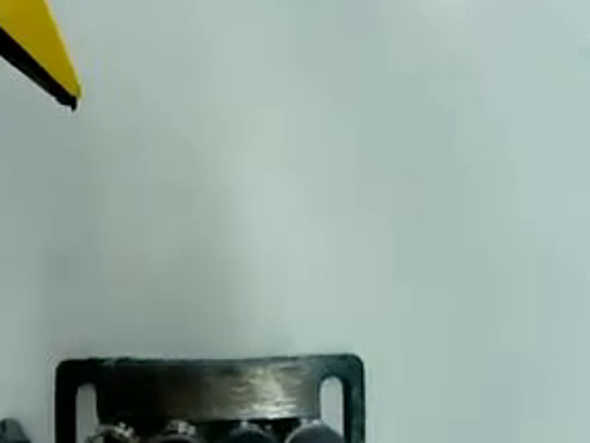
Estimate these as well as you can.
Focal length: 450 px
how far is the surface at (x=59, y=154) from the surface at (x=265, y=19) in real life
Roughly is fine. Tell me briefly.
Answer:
I get 15 centimeters.
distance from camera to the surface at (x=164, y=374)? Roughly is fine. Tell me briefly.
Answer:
Close to 14 centimeters.
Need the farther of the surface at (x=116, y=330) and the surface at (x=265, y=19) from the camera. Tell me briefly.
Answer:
The more distant is the surface at (x=265, y=19).
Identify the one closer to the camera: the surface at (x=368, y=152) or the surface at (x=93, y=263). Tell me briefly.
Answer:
The surface at (x=93, y=263).
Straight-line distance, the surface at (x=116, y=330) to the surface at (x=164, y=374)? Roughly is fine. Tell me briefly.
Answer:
About 6 centimeters apart.
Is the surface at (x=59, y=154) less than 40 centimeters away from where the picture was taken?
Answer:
Yep.
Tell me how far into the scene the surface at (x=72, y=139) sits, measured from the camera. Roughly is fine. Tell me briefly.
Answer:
Roughly 21 centimeters.
